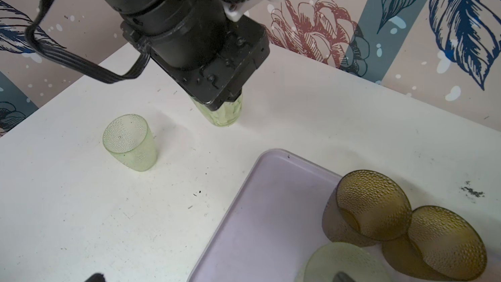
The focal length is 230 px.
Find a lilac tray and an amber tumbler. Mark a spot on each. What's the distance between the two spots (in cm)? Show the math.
Lilac tray: pixel (268, 235), depth ≈ 33.6 cm
Amber tumbler: pixel (440, 252), depth ≈ 28.0 cm
Gap across the image ≈ 20.1 cm
Depth gap = 33.6 - 28.0 = 5.6 cm
Distance = √(gap across the image² + depth gap²) = √(20.1² + 5.6²) = 20.9 cm
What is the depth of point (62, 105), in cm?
51.7
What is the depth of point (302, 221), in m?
0.342
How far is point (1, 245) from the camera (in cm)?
36.7
